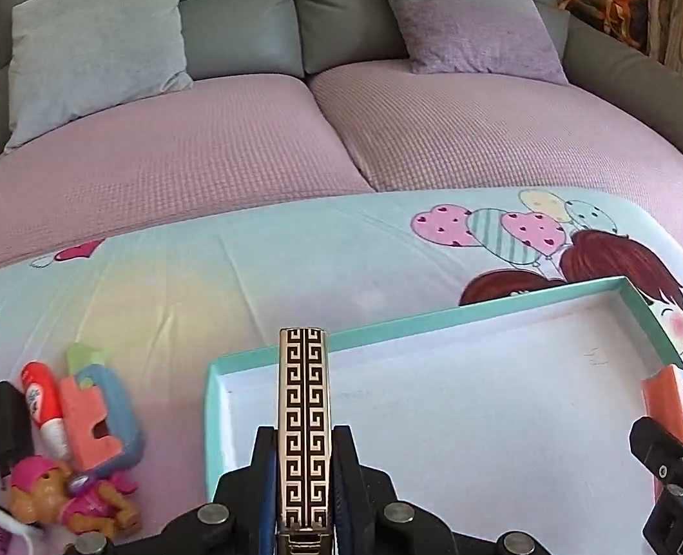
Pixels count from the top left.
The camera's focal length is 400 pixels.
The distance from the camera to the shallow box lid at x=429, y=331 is 22.1 cm.
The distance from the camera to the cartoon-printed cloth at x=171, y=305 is 25.9 cm.
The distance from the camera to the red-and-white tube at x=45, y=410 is 18.0 cm.
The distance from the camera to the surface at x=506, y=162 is 44.6 cm.
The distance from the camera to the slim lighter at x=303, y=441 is 10.0 cm.
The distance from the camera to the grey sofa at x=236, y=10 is 70.7 cm.
